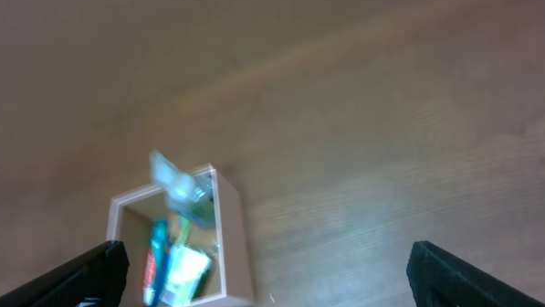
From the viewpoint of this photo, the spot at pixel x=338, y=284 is 42 cm away.
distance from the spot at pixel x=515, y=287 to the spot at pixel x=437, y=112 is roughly 27 cm
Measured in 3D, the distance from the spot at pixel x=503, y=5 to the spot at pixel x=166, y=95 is 75 cm.
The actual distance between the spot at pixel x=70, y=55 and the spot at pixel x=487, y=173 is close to 80 cm.
